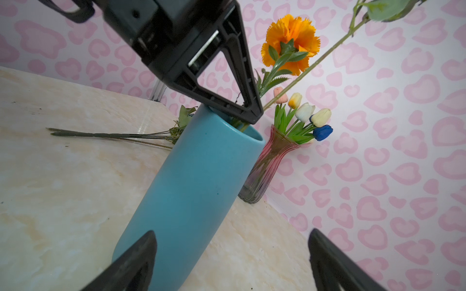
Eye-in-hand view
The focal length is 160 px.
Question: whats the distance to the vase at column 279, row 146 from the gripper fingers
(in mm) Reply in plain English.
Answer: The gap between the jaw tips and the vase at column 279, row 146 is about 375 mm.

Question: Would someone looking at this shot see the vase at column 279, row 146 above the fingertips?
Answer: Yes.

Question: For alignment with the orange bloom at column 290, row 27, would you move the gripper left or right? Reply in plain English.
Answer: Compared with the jaws, the orange bloom at column 290, row 27 is off to the right.

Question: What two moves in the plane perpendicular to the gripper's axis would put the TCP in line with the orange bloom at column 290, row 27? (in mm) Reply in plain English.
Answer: To center the orange bloom at column 290, row 27 on the tool axis, the gripper moves 83 mm to the right and 123 mm up.

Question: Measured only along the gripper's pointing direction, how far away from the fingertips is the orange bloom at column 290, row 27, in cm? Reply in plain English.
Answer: Ignoring sideways offset, the orange bloom at column 290, row 27 is ahead of the fingertips along the tool axis by 20.4 cm.

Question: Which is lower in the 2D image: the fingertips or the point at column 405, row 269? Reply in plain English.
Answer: In the 2D image, the point at column 405, row 269 appears lower than the fingertips.

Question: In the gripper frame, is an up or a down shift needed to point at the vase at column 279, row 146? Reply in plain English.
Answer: To aim directly at the vase at column 279, row 146, the end effector must shift, in its own frame, down.

